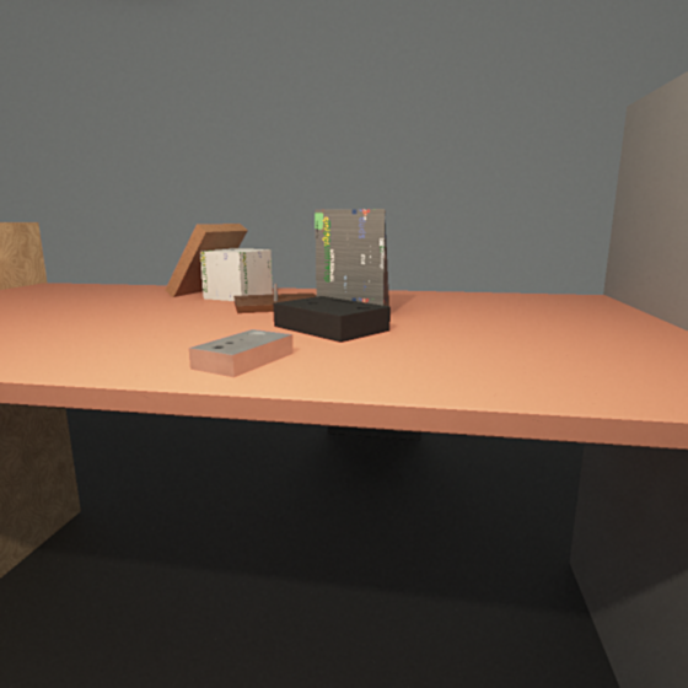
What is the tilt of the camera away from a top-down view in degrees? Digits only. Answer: 76
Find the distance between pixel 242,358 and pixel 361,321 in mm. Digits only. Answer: 244
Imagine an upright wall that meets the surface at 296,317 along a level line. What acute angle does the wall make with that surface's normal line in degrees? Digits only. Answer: 90
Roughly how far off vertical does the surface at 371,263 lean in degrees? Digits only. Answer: 0
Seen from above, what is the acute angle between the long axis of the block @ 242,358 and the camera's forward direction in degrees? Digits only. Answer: 29
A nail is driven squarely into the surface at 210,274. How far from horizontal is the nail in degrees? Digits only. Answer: 0
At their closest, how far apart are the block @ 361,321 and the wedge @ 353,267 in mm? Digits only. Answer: 8
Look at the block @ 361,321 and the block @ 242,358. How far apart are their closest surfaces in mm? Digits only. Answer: 92
